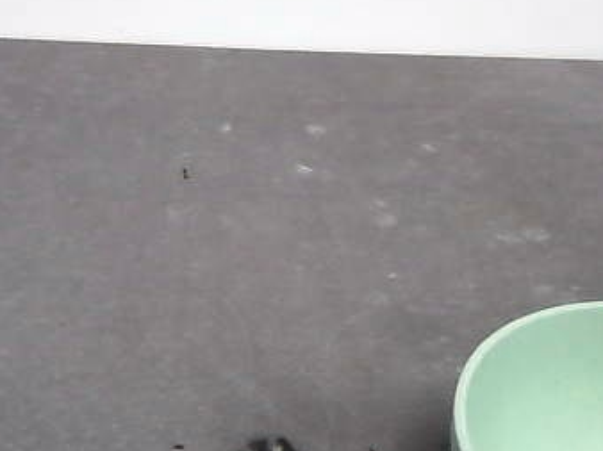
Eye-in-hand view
What is the distance between the camera and the surface at (x=354, y=52)?
A: 1463mm B: 435mm C: 238mm D: 798mm
Answer:
D
Measured from the camera, is the surface at (x=256, y=216) farther than the surface at (x=163, y=289)?
A: No B: Yes
Answer:
B
Work out which of the surface at (x=416, y=109) and the surface at (x=216, y=357) is closer to the camera.
A: the surface at (x=416, y=109) B: the surface at (x=216, y=357)
Answer:
B
Assess if the surface at (x=77, y=47) is at a larger distance from the camera than the surface at (x=206, y=414).
A: No B: Yes
Answer:
B
how far away is the surface at (x=216, y=357) from the surface at (x=354, y=52)
A: 97mm B: 168mm C: 293mm D: 509mm
Answer:
D
